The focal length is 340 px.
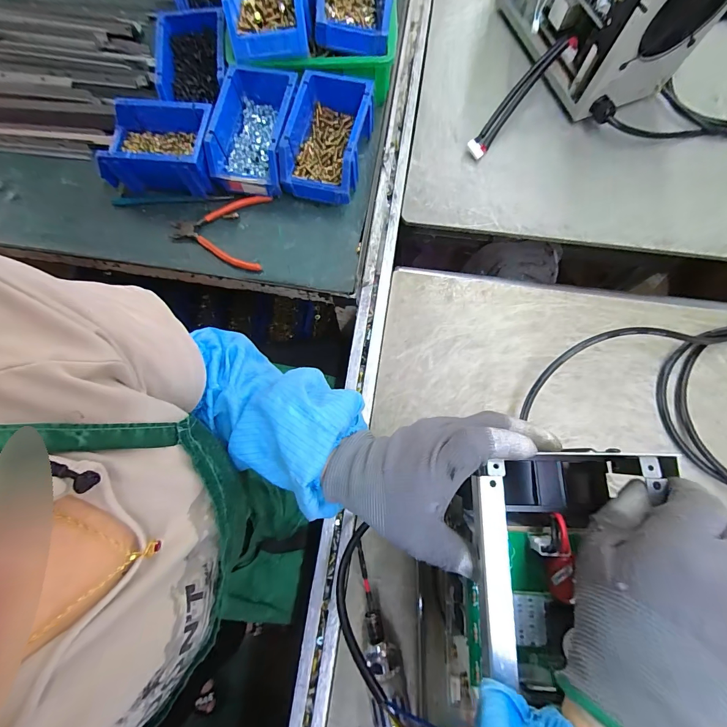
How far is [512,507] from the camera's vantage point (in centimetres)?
24.1

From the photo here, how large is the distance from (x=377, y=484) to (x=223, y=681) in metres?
1.268

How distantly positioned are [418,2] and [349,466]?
2.660 ft

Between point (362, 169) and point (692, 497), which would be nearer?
point (692, 497)

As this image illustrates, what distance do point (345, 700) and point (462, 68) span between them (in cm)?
93.2

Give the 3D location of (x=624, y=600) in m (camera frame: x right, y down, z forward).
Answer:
(0.128, 0.116, 0.169)

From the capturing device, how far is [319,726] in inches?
15.18

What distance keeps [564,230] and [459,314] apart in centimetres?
21.0

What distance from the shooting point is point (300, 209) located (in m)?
0.515

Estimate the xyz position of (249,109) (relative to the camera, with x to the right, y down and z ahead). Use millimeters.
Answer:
(-173, -385, 522)

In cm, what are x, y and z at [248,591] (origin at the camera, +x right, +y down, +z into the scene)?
(-16.1, 31.8, 48.0)

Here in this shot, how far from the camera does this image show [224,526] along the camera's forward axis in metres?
0.259

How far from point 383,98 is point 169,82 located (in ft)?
1.072

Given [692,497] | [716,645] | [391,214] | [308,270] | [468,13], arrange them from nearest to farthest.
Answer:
[716,645] → [692,497] → [308,270] → [391,214] → [468,13]

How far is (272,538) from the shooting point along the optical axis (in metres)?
0.482

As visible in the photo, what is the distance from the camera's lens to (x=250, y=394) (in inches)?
11.96

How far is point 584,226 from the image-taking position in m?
0.514

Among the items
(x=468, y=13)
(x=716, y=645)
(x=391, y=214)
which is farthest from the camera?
(x=468, y=13)

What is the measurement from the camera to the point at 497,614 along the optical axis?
23.2 cm

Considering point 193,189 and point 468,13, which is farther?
point 468,13

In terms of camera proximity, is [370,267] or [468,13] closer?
[370,267]

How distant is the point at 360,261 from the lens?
1.679 ft

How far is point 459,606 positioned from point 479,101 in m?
0.704
